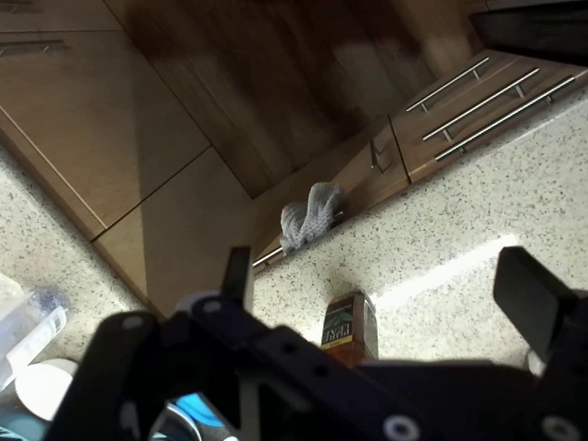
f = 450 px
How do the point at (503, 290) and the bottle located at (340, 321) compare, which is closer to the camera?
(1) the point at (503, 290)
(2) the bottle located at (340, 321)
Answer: 1
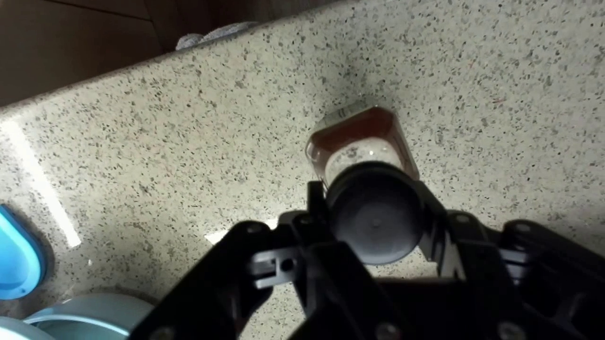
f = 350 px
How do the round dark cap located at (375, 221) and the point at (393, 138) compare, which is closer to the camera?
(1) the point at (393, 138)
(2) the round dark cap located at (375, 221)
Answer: 2
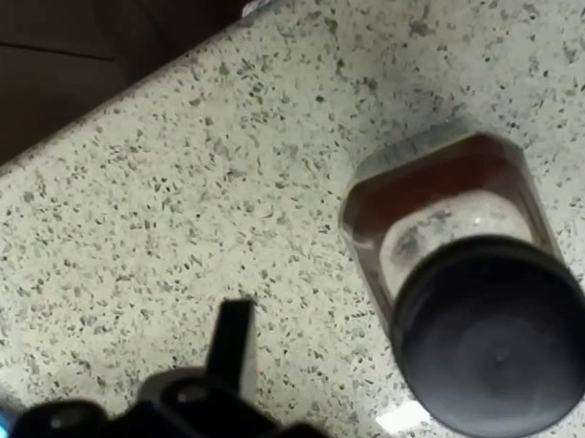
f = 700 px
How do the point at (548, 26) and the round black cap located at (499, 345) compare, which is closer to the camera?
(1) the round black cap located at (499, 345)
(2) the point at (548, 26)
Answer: 1
